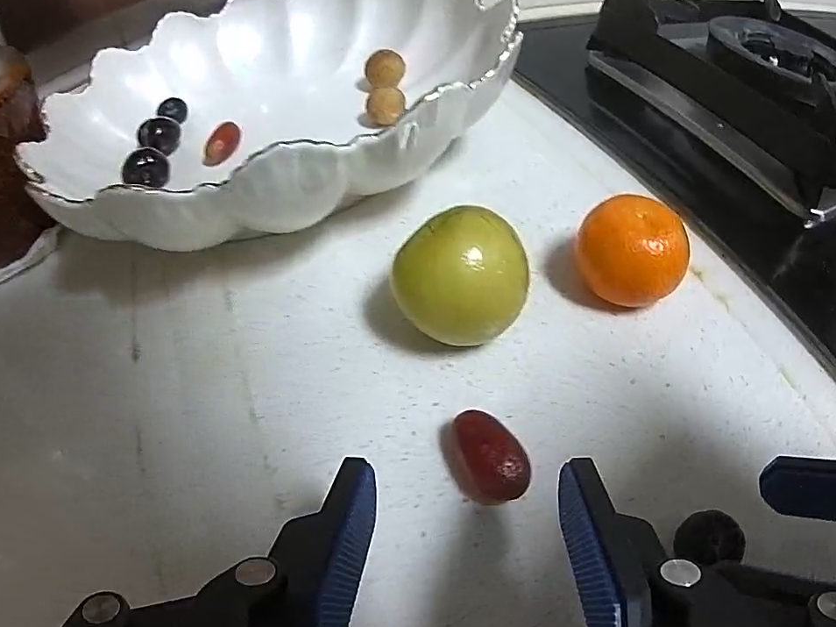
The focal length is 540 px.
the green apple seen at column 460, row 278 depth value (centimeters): 17
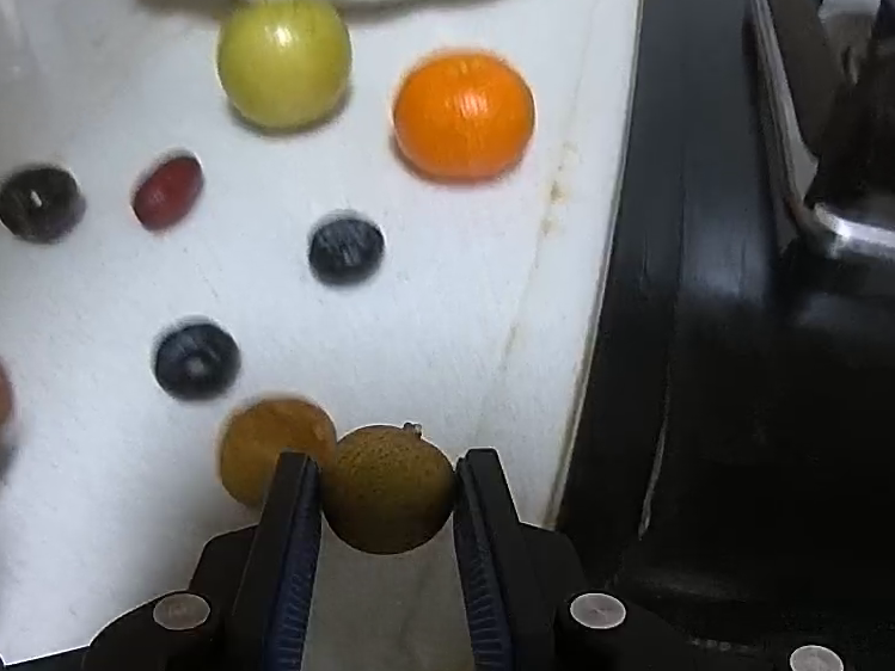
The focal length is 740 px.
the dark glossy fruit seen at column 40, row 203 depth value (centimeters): 22
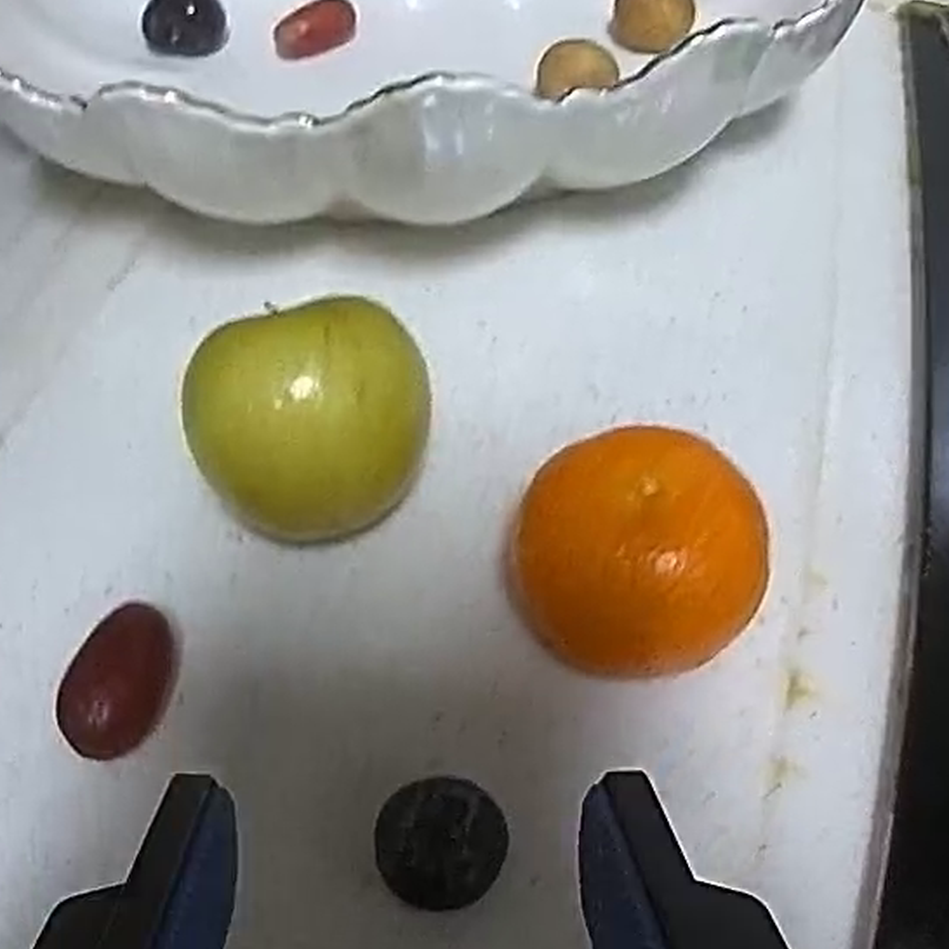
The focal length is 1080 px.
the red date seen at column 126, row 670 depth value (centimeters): 19
